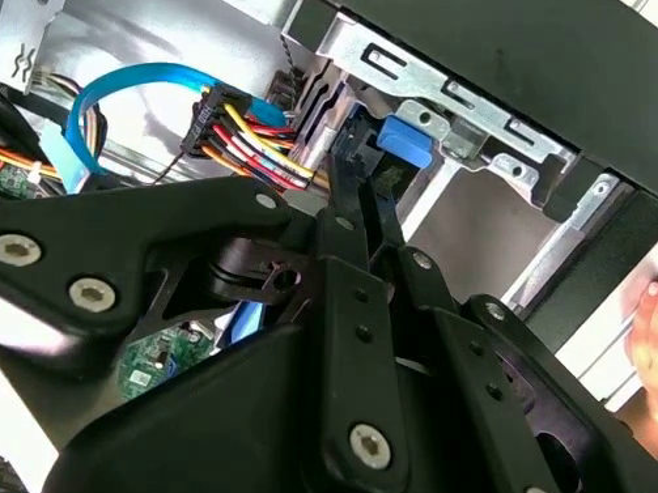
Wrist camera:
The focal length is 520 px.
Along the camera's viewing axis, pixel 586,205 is 16 cm out.
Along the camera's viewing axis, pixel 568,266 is 17 cm out.
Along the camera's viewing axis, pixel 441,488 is 7 cm out.
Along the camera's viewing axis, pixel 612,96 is 14 cm out.
